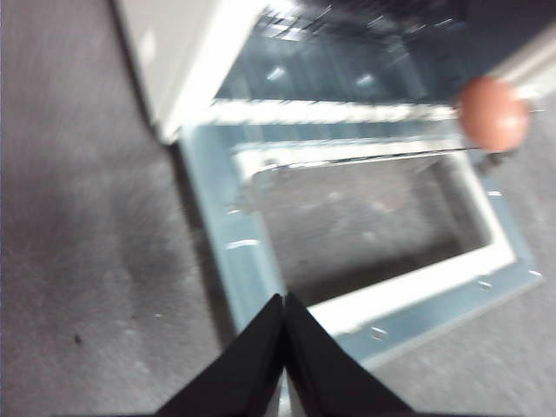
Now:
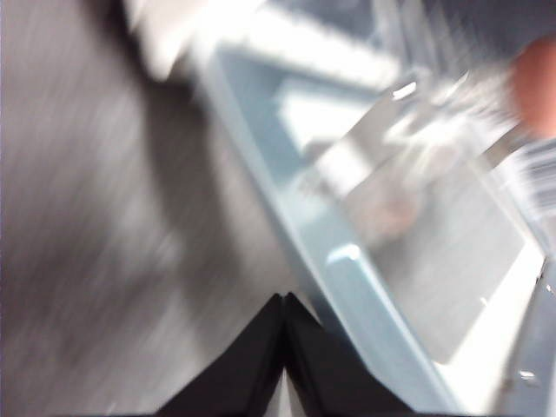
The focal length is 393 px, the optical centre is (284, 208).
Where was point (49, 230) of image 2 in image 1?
[138, 223]
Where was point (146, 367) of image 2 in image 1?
[191, 299]
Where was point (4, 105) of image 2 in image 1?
[117, 164]
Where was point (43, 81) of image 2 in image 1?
[136, 149]
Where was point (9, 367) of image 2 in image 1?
[118, 288]
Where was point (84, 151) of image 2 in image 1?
[157, 183]
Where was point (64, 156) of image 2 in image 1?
[146, 186]
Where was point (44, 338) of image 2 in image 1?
[135, 276]
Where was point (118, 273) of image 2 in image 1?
[175, 247]
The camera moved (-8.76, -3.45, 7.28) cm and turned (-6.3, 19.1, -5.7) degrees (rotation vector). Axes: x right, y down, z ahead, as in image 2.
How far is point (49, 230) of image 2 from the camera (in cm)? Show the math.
Same point in image 1: (138, 223)
Lens distortion: small
Corrected for the turn = (138, 223) rotated by (6.3, -19.1, 5.7) degrees = (-39, 153)
Disparity in x = -39 − 49 = -88 px
Pixels from centre = -39 − 284 = -323 px
Depth = (focal length × move right − pixels from centre × move ahead) ÷ disparity = (393 × (-8.76) − (-323) × 7.28) ÷ (-88) = (-3442.68 − (-2351.44)) ÷ (-88) = -1091.24 ÷ (-88) = 12.4 cm
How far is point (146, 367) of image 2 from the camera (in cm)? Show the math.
Same point in image 1: (191, 299)
Lens distortion: small
Corrected for the turn = (191, 299) rotated by (6.3, -19.1, 5.7) degrees = (30, 246)
Disparity in y = 246 − 367 = -121 px
Pixels from centre = 246 − 208 = 38 px
Depth = (focal length × move down − pixels from centre × move ahead) ÷ disparity = (393 × (-3.45) − 38 × 7.28) ÷ (-121) = (-1355.85 − 276.64) ÷ (-121) = -1632.49 ÷ (-121) = 13.5 cm
